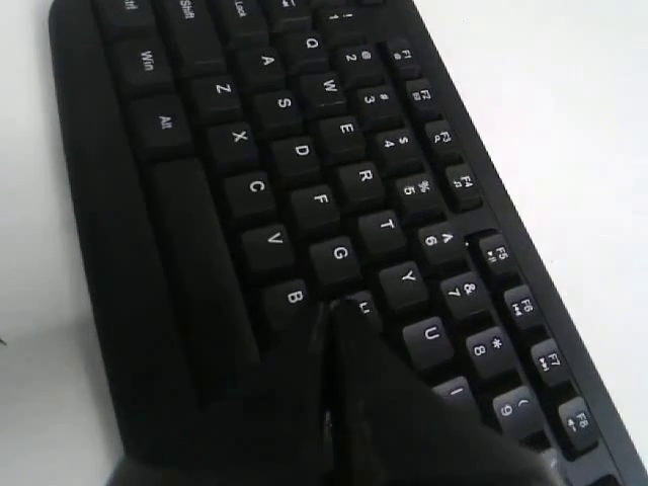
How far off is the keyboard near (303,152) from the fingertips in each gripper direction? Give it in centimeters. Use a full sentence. Using the gripper's own axes, the move from the fingertips to the keyboard near (303,152) is 0.8 cm left, 3.7 cm up and 6.7 cm forward.
